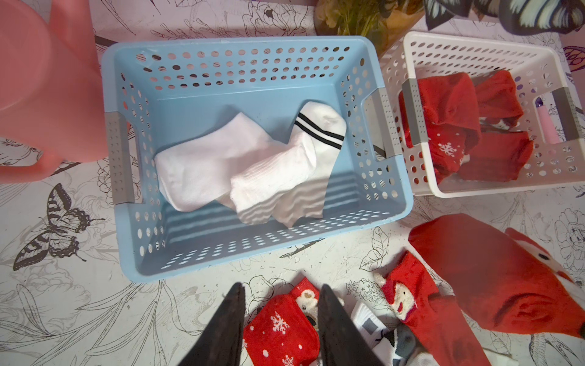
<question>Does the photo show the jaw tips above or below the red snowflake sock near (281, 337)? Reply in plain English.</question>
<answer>In the photo, the jaw tips are above the red snowflake sock near (281, 337).</answer>
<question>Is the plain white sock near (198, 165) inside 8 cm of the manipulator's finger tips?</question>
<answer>no</answer>
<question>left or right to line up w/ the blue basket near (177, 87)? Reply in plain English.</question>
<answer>Horizontally, the blue basket near (177, 87) is offset from the gripper to the left.</answer>
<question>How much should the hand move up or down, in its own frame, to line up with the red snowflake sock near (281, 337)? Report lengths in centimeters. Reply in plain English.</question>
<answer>The TCP, moving up or down in the gripper frame to center on the red snowflake sock near (281, 337), needs to go 17.3 cm down.</answer>
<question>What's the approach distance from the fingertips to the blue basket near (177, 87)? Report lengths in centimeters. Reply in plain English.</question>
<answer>Looking down the gripper's axis, the fingertips are behind the blue basket near (177, 87) by 22.1 cm.</answer>
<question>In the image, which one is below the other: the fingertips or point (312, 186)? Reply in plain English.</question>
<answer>The fingertips appear below point (312, 186) in the image.</answer>
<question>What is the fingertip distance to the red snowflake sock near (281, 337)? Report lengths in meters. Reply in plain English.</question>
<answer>From the end effector fingertips to the red snowflake sock near (281, 337) it is 0.188 m.</answer>
